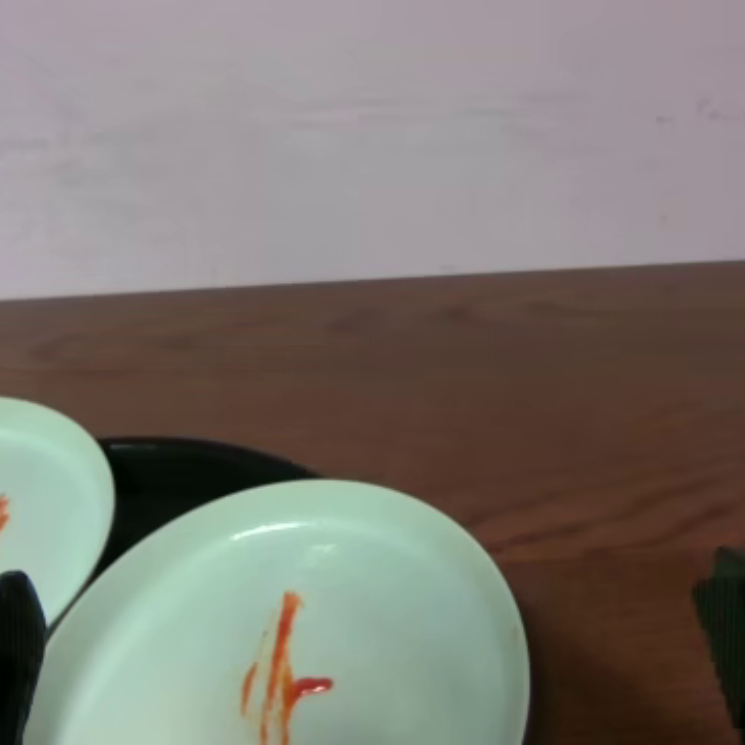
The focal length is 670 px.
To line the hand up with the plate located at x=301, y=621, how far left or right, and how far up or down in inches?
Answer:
0.9 inches to the left, 5.7 inches down
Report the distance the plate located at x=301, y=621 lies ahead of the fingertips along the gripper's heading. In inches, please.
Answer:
5.7 inches
